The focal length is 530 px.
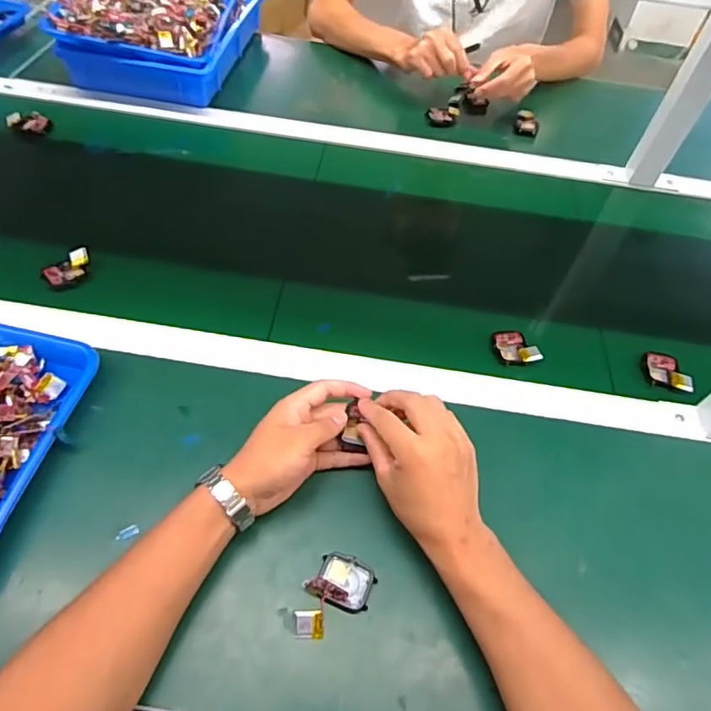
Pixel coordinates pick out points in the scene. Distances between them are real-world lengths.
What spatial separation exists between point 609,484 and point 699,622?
132 mm

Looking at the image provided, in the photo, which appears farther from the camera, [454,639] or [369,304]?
[369,304]

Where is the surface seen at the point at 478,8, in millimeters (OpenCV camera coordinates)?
(225, -635, 964)

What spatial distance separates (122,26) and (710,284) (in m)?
0.964

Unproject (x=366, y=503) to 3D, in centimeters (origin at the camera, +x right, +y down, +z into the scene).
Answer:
(1.0, 13.4, 47.7)

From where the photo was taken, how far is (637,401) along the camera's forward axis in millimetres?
571

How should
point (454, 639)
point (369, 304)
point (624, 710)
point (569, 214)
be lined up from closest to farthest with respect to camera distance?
point (624, 710)
point (454, 639)
point (369, 304)
point (569, 214)

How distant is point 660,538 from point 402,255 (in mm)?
894

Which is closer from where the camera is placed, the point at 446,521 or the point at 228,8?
the point at 446,521

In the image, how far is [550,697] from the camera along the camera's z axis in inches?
13.95

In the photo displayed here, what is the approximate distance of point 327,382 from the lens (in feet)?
1.539

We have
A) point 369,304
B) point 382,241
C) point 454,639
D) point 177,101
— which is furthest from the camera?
point 382,241

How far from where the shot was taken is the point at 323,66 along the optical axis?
1.001 meters

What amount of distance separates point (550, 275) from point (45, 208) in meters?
1.287

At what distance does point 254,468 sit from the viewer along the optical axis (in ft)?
1.367

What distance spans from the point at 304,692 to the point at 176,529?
155 mm

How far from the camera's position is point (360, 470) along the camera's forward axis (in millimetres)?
492

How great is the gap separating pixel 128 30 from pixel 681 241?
0.884m

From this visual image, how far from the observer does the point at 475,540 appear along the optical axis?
1.329 ft

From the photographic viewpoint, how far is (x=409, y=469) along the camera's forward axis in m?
0.407

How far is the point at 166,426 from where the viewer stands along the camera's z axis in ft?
1.668

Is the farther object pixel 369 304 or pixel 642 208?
pixel 642 208

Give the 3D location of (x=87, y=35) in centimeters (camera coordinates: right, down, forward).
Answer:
(-37.8, -45.2, 74.4)
